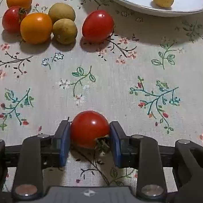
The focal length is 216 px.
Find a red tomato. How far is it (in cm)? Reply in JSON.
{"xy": [90, 128], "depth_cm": 13.2}
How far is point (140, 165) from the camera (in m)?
0.073
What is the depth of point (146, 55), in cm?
21.4
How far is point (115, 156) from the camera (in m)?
0.103
